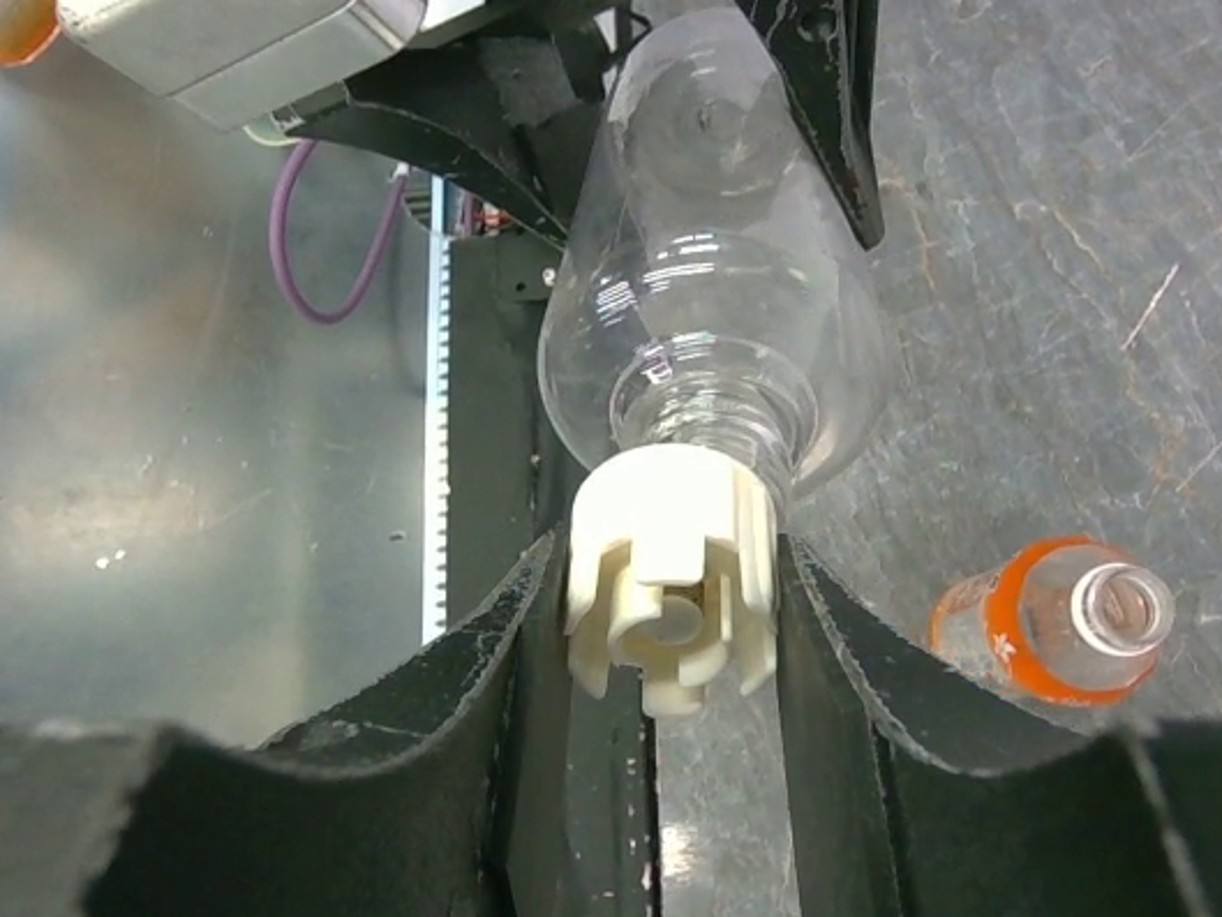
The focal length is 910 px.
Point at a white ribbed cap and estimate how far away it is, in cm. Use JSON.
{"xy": [671, 594], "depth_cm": 12.3}
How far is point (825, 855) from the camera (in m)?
0.094
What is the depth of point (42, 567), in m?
0.555
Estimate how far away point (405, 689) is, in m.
0.087
